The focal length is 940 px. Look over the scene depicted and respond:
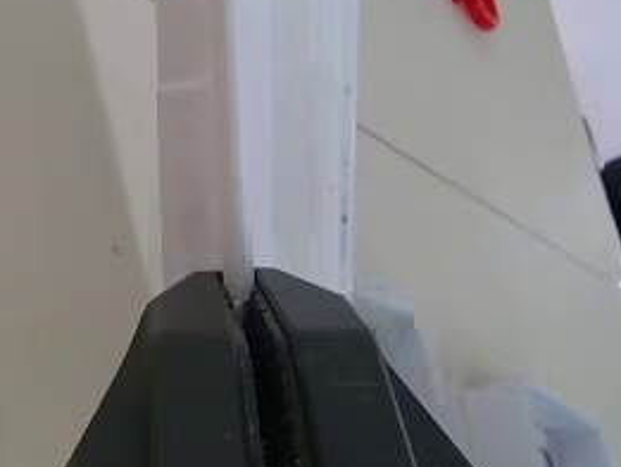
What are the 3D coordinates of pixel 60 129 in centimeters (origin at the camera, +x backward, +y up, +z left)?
(-23.4, 2.7, 6.4)

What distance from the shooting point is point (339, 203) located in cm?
14.2

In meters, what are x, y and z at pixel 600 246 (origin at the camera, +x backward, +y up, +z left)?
(-0.767, -0.010, -0.219)

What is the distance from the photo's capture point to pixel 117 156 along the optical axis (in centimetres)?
25.1

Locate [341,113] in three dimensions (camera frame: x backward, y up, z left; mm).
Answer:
(-140, 18, -4)

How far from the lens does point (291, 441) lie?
70 mm

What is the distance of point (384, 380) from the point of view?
75mm

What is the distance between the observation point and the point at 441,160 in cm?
49.2

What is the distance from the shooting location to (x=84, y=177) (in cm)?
23.6

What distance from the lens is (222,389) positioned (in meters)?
0.071

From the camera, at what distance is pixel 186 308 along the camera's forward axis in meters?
0.082

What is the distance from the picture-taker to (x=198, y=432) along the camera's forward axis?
6.7 cm
